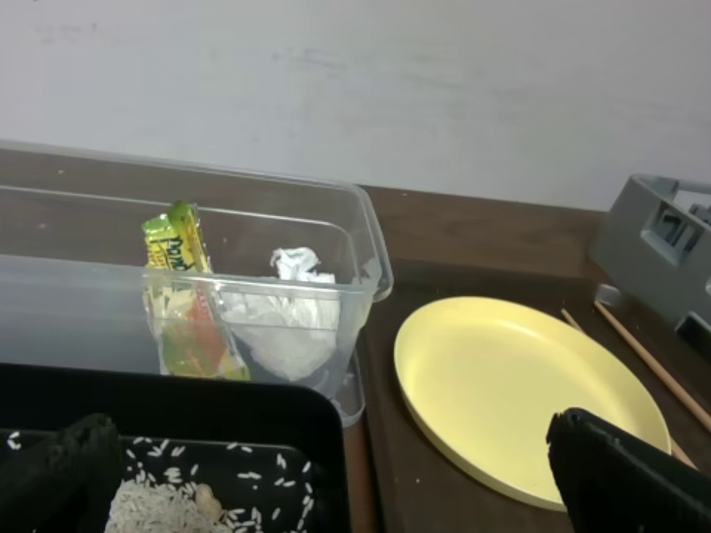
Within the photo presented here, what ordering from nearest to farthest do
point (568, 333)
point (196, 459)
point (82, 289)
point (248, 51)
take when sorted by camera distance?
point (82, 289)
point (196, 459)
point (568, 333)
point (248, 51)

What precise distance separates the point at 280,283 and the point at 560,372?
246mm

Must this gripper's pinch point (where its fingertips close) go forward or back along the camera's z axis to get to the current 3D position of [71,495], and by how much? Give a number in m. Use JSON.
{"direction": "back", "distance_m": 0.017}

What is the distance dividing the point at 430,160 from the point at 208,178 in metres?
0.352

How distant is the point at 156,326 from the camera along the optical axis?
0.844 ft

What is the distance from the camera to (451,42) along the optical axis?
0.548 m

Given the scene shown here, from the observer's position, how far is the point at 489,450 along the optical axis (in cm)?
29.9

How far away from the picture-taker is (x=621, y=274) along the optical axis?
527 mm

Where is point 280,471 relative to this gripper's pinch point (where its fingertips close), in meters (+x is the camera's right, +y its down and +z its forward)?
(-0.036, 0.079, 0.167)

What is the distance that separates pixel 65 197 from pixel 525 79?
51.1 cm

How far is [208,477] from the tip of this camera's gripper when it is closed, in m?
0.187

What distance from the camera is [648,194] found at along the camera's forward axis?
1.679 ft

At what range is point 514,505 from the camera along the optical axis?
0.897 ft

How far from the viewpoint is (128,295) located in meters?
0.242

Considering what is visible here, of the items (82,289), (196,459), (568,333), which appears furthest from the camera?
(568,333)

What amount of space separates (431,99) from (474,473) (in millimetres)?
438

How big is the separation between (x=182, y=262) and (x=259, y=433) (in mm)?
127

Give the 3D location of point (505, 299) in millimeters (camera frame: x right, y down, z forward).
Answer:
(138, 31, 451)

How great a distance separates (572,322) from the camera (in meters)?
0.433

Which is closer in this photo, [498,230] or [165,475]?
[165,475]

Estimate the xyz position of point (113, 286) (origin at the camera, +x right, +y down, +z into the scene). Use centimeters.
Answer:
(-12.3, 1.0, 23.7)

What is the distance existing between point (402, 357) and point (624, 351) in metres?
0.209

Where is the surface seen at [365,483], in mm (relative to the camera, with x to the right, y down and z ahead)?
(5, 120, 265)

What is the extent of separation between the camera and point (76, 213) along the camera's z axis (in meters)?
0.340

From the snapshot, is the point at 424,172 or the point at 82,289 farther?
the point at 424,172

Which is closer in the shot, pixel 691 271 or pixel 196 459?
pixel 196 459

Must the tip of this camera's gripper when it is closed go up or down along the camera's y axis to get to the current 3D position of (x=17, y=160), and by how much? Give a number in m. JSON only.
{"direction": "up", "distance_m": 0.106}
